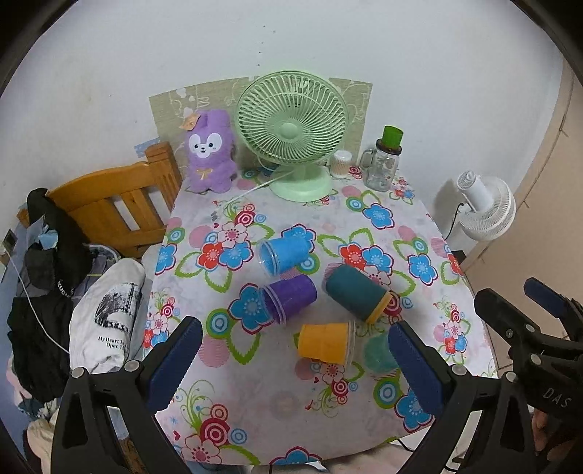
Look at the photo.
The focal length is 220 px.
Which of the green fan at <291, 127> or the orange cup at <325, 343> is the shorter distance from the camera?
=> The green fan at <291, 127> and the orange cup at <325, 343> differ in depth, and the closer of them is the orange cup.
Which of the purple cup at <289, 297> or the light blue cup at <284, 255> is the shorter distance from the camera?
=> The purple cup at <289, 297> and the light blue cup at <284, 255> differ in depth, and the closer of them is the purple cup.
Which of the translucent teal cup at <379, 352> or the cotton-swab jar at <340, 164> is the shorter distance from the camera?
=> The translucent teal cup at <379, 352> and the cotton-swab jar at <340, 164> differ in depth, and the closer of them is the translucent teal cup.
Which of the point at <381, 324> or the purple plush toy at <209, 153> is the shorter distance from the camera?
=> The point at <381, 324> and the purple plush toy at <209, 153> differ in depth, and the closer of them is the point at <381, 324>.
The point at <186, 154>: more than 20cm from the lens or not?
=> Yes.
